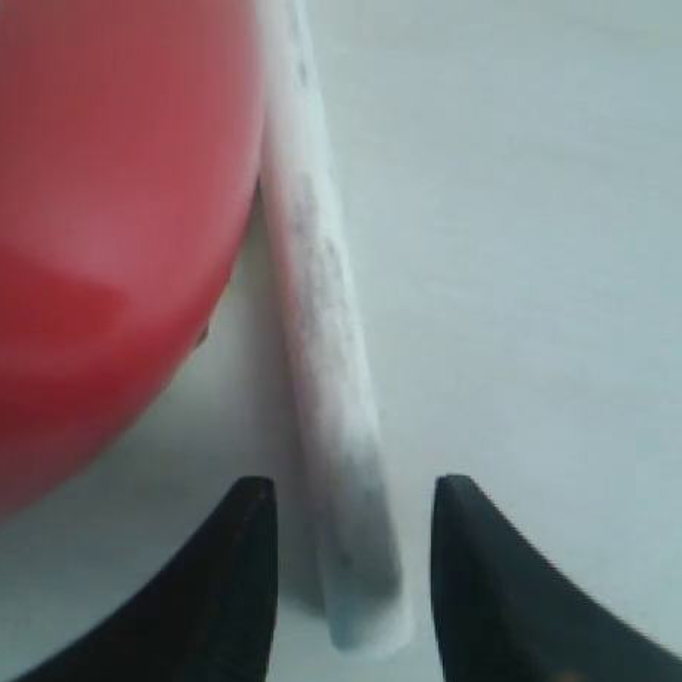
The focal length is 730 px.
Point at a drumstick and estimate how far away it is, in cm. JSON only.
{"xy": [352, 519], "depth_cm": 12.8}
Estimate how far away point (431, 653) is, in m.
0.135
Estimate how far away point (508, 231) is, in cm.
14.2
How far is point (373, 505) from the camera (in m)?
0.130
